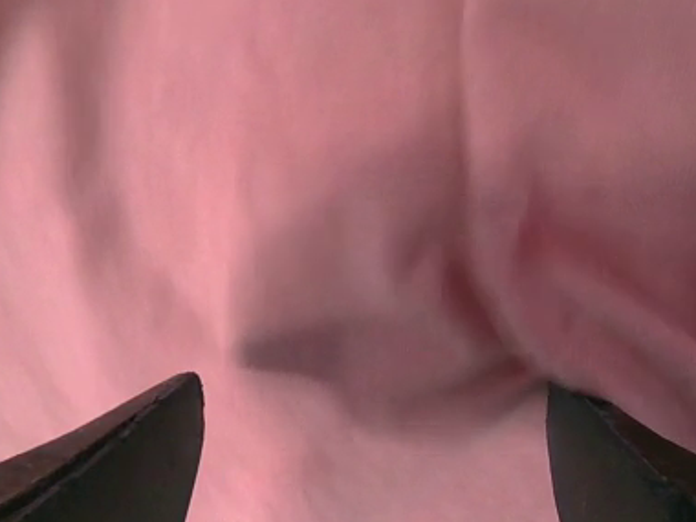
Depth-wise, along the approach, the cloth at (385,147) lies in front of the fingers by 26 millimetres.
